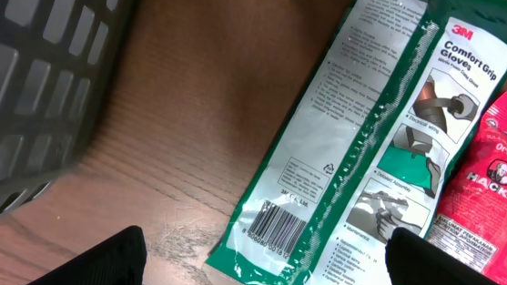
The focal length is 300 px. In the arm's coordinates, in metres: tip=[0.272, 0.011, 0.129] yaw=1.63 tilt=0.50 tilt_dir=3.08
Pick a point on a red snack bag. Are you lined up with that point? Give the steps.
Red snack bag: pixel (491, 229)
Going straight down, the gripper lands at: (251, 190)
Gap right in the picture ≈ 0.172 m
Gap up in the picture ≈ -0.024 m
Picture right, in the arm's axes = (cos(yaw), sin(yaw)) = (cos(1.63), sin(1.63)) = (-0.059, 0.998)
Picture up, in the arm's axes = (-sin(yaw), cos(yaw)) = (-0.998, -0.059)
Move = gap right * picture right + gap up * picture up = 0.172 * (-0.059, 0.998) + (-0.024) * (-0.998, -0.059) = (0.014, 0.173) m
Goal = tip + move = (0.272, 0.011) + (0.014, 0.173) = (0.286, 0.184) m
Length of the move = sqrt(0.014^2 + 0.173^2) = 0.174 m
Lined up (within 0.02 m)? 0.174 >= 0.02, so no
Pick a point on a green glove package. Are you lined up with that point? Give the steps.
Green glove package: pixel (432, 36)
Going straight down, the gripper lands at: (251, 190)
Gap right in the picture ≈ 0.137 m
Gap up in the picture ≈ 0.119 m
Picture right, in the arm's axes = (cos(yaw), sin(yaw)) = (cos(1.63), sin(1.63)) = (-0.059, 0.998)
Picture up, in the arm's axes = (-sin(yaw), cos(yaw)) = (-0.998, -0.059)
Move = gap right * picture right + gap up * picture up = 0.137 * (-0.059, 0.998) + 0.119 * (-0.998, -0.059) = (-0.127, 0.130) m
Goal = tip + move = (0.272, 0.011) + (-0.127, 0.130) = (0.145, 0.141) m
Length of the move = sqrt((-0.127)^2 + 0.130^2) = 0.182 m
Lined up (within 0.02 m)? 0.182 >= 0.02, so no
